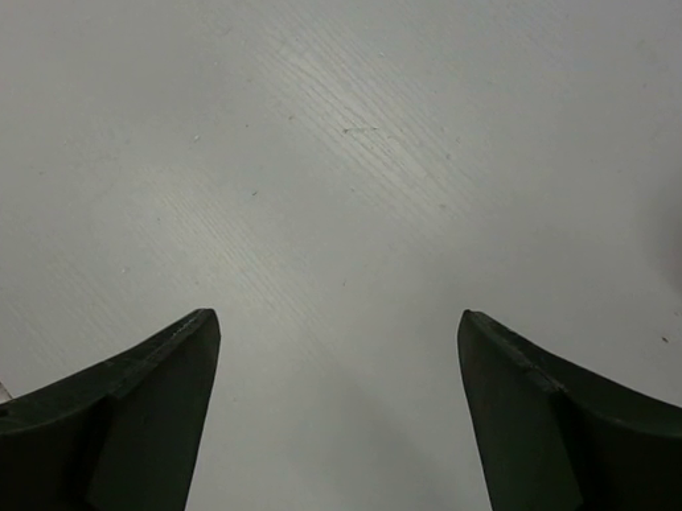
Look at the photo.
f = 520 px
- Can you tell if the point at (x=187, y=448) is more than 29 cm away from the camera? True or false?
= False
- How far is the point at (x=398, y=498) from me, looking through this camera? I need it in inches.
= 12.2
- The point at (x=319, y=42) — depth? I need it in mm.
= 320
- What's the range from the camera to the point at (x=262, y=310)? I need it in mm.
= 324
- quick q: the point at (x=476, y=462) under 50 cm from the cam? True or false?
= True
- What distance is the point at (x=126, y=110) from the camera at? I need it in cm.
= 33.9
